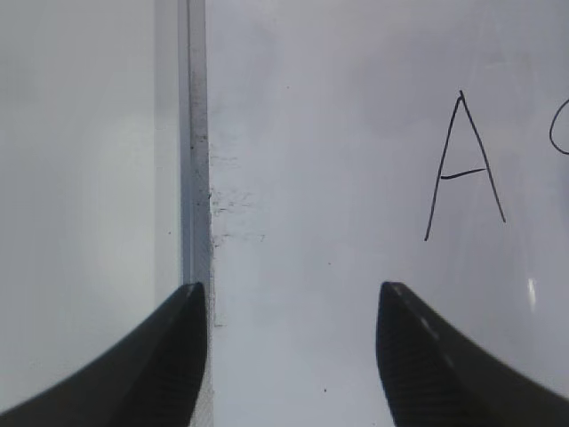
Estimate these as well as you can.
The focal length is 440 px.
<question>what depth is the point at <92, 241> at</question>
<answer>0.247 meters</answer>
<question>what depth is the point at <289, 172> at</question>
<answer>0.276 meters</answer>
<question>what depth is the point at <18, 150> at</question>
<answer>0.248 meters</answer>
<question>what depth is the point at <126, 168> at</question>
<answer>0.258 meters</answer>
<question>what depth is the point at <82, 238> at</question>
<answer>0.247 meters</answer>
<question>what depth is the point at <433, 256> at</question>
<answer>0.286 meters</answer>
